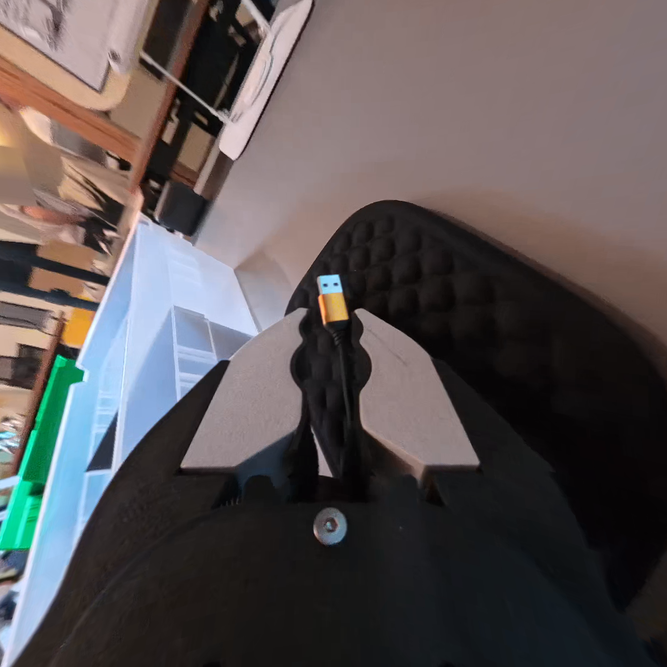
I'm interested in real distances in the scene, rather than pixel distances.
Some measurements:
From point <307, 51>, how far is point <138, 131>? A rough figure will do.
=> 298 centimetres
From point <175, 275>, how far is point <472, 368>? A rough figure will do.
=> 23 centimetres
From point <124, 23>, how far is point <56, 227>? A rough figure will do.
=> 245 centimetres
